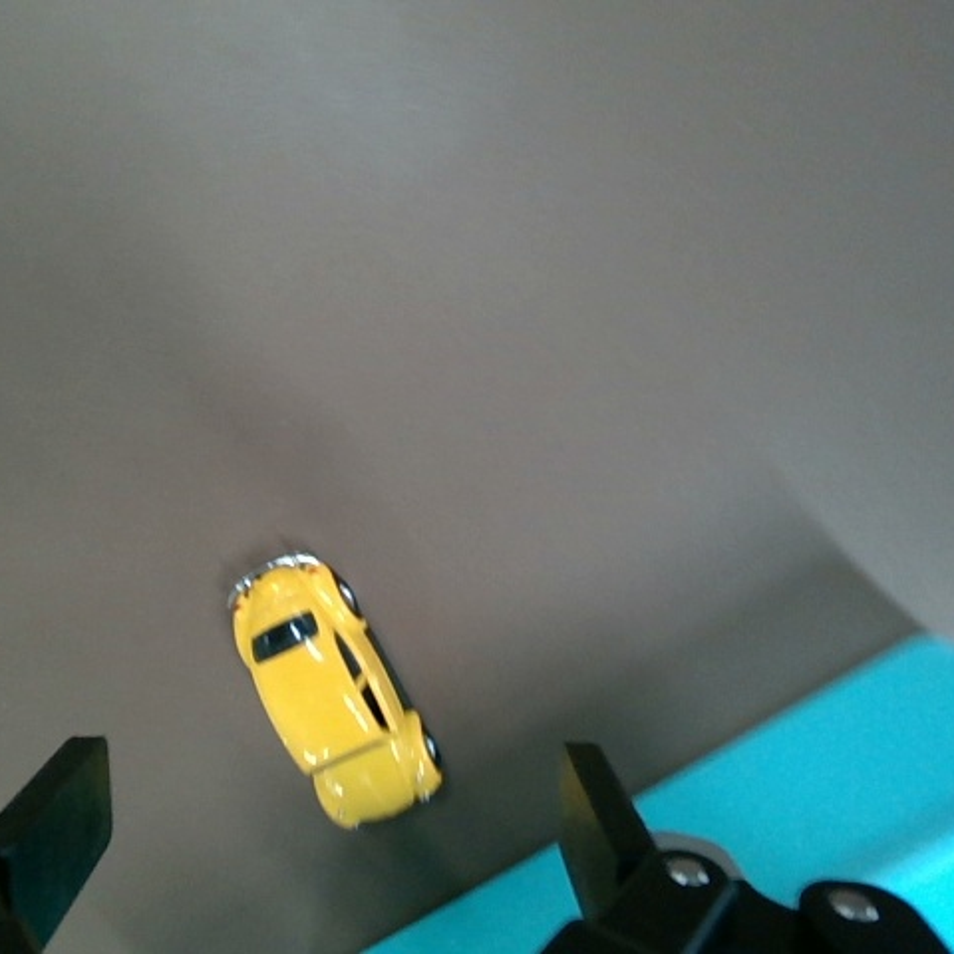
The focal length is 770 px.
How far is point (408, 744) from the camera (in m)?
0.288
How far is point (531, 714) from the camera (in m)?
0.302
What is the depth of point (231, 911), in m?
0.323
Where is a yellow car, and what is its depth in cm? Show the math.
Position in the image: (344, 720)
Edges: (263, 567), (396, 812)
Span in the image = √((396 - 263)² + (812 - 567)²) = 279 px
Physical span ≈ 10.5 cm
Depth = focal length × physical span / span in the image = 770 × 10.5 / 279 = 29.0 cm
